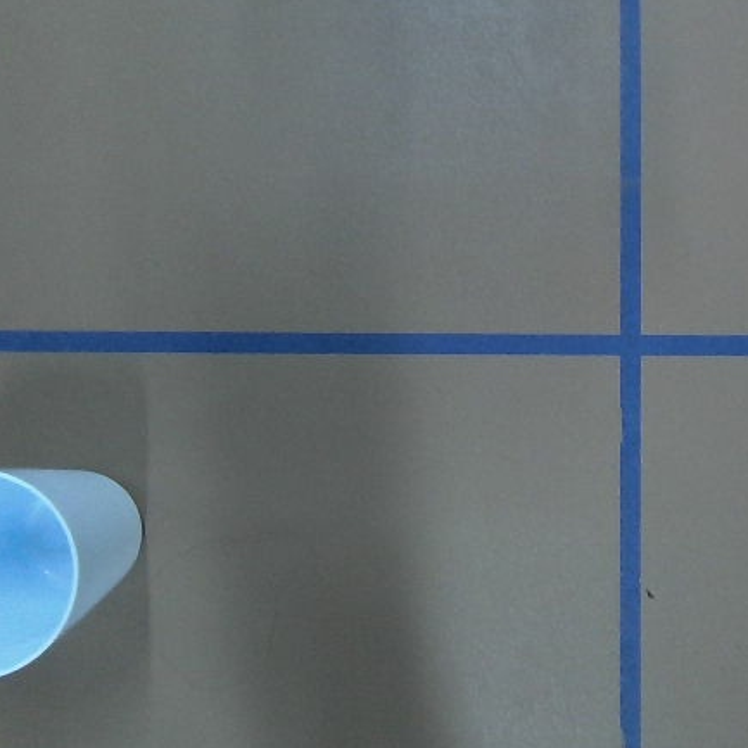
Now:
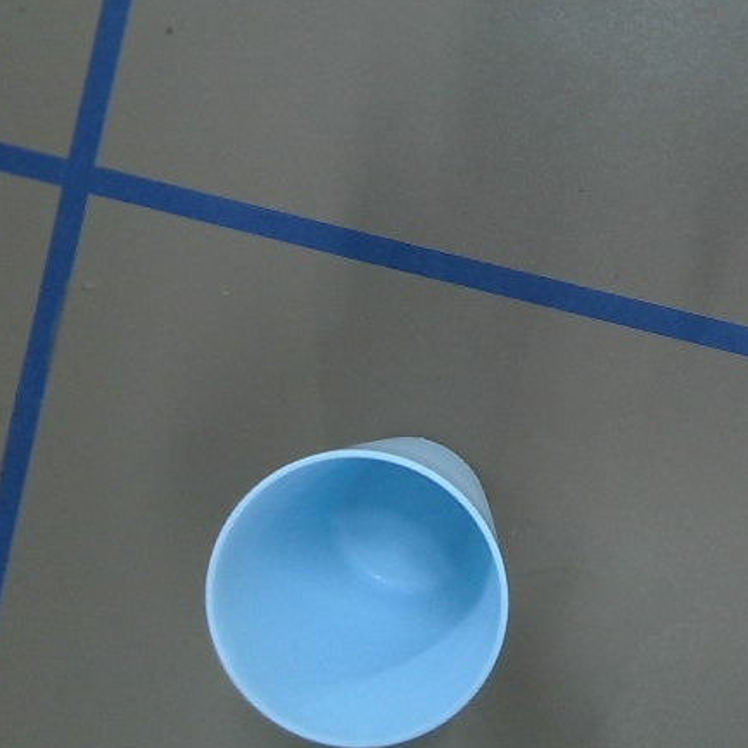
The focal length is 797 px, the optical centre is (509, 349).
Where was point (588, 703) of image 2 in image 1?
[263, 663]
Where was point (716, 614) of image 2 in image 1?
[344, 572]
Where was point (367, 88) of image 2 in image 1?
[23, 247]
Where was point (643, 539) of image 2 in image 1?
[280, 529]
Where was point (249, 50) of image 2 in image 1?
out of view
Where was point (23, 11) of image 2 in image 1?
out of view
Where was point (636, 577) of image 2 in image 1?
[280, 558]
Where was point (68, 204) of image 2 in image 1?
out of view
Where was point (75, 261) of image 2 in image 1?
out of view
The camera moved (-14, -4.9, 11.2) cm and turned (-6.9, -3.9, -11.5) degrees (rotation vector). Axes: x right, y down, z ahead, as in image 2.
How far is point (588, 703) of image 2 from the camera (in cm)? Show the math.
Match in image 1: (263, 663)
Lens distortion: small
Corrected for the turn = (263, 663) rotated by (6.9, 3.9, 11.5) degrees = (284, 506)
Parallax in x = 284 - 588 = -304 px
Pixels from centre = 284 - 509 = -225 px
Depth = (focal length * move right - pixels from centre * move ahead) / parallax = (797 * (-14) - (-225) * 11.2) / (-304) = (-11158 - (-2520)) / (-304) = -8638 / (-304) = 28.4 cm
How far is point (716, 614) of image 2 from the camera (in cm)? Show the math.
Match in image 1: (344, 572)
Lens distortion: small
Corrected for the turn = (344, 572) rotated by (6.9, 3.9, 11.5) degrees = (373, 439)
Parallax in x = 373 - 716 = -343 px
Pixels from centre = 373 - 509 = -136 px
Depth = (focal length * move right - pixels from centre * move ahead) / parallax = (797 * (-14) - (-136) * 11.2) / (-343) = (-11158 - (-1523.2)) / (-343) = -9634.8 / (-343) = 28.1 cm
